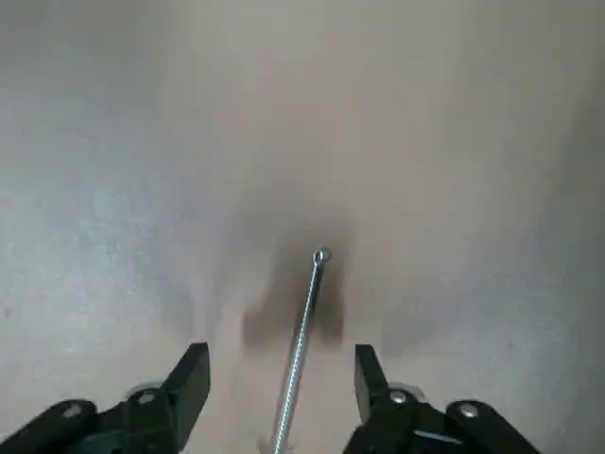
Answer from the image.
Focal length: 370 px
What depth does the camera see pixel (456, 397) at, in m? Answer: 0.169 meters.
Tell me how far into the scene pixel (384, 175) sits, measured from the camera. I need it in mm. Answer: 156 millimeters.
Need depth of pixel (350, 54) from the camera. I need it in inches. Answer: 5.9 inches.
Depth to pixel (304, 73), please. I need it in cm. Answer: 15.2 centimeters.
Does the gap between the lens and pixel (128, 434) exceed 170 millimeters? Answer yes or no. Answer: No.
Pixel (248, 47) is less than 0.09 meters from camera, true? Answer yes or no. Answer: No.
